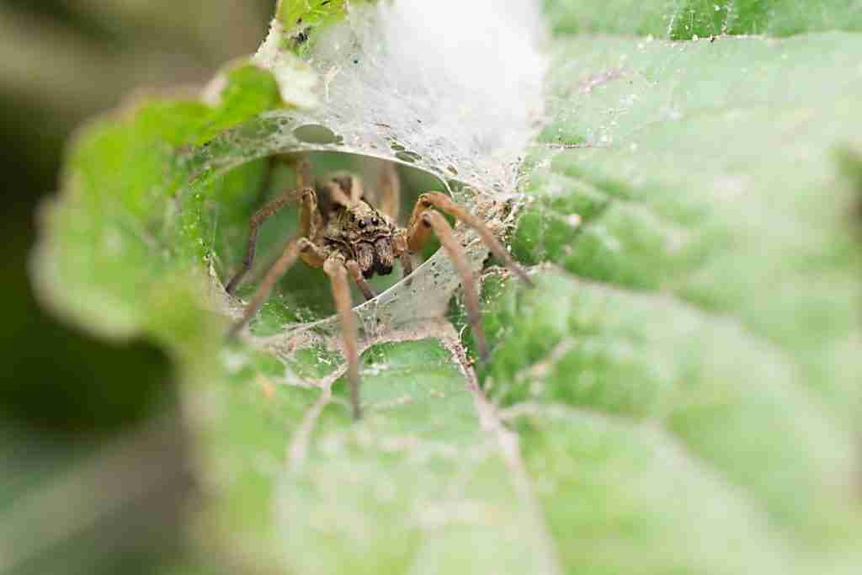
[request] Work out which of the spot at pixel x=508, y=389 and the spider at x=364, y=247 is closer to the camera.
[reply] the spot at pixel x=508, y=389
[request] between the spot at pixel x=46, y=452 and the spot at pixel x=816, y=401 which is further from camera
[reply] I think the spot at pixel x=46, y=452.
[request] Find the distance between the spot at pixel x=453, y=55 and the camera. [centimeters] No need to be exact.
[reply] The depth is 12cm.
